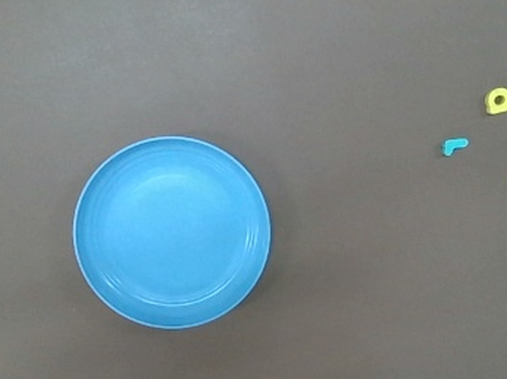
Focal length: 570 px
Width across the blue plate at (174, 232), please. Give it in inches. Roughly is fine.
The blue plate at (174, 232): about 8 in.
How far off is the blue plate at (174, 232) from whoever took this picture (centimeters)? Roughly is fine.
It's roughly 59 cm from the lens.
